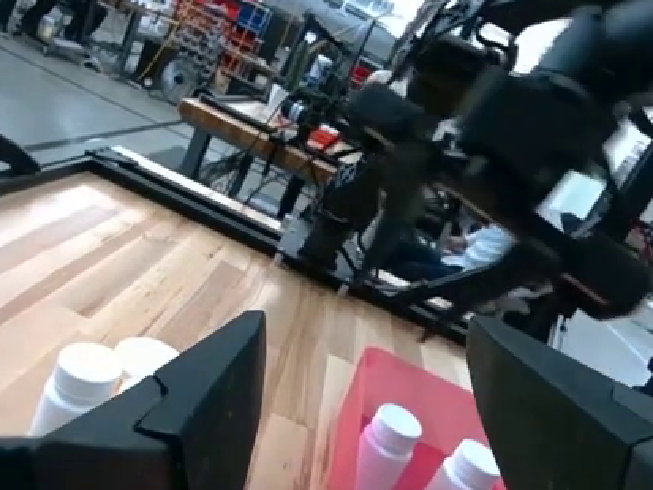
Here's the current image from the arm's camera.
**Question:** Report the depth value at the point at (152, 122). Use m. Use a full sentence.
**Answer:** Measured from the camera, the point at (152, 122) is 4.211 m away.

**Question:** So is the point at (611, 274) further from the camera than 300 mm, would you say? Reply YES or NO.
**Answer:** NO.

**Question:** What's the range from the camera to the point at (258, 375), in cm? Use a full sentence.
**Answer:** From the viewpoint of this photo, the point at (258, 375) is 9.7 cm away.

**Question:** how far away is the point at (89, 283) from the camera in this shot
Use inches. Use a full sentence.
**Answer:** The point at (89, 283) appears at a camera distance of 19.5 in.

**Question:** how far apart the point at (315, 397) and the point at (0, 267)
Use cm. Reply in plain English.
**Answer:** Straight-line distance, the point at (315, 397) to the point at (0, 267): 31.1 cm.

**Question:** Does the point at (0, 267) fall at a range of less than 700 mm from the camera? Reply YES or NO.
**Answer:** YES.

